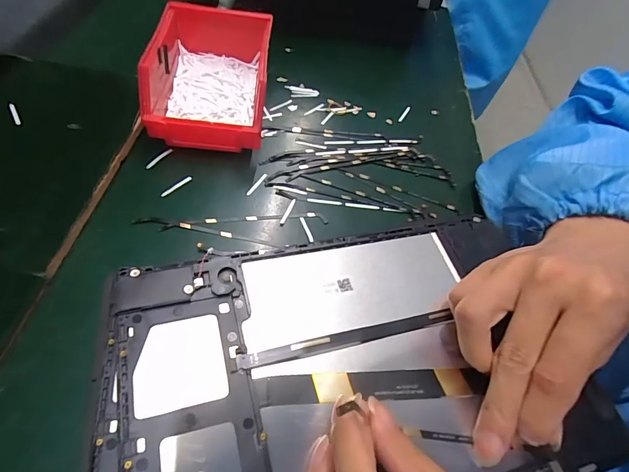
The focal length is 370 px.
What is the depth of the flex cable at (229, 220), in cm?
31.2
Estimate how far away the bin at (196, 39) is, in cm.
36.2
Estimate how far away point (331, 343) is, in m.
0.192
